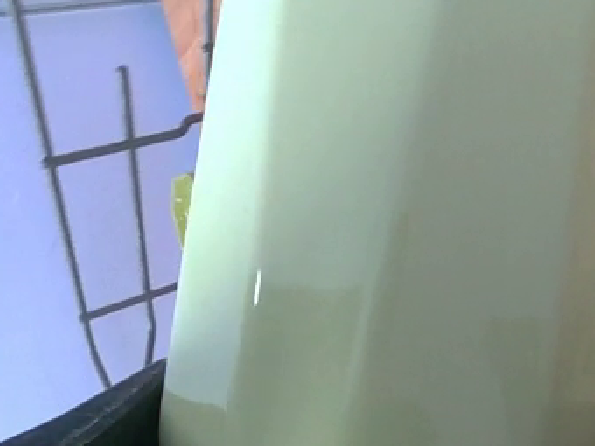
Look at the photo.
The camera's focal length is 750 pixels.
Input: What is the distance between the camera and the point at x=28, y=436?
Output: Around 10.8cm.
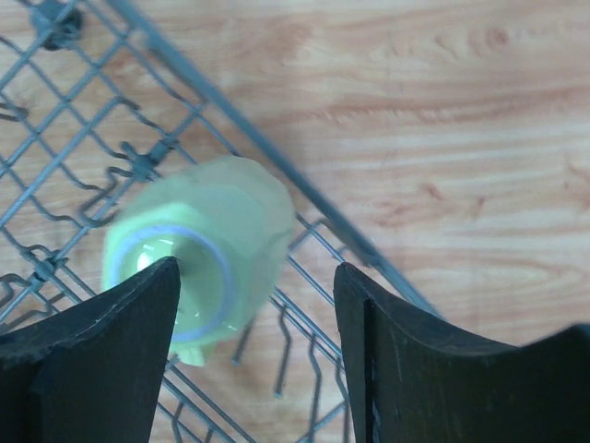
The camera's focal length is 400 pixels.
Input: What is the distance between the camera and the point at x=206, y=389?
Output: Around 32.0cm.
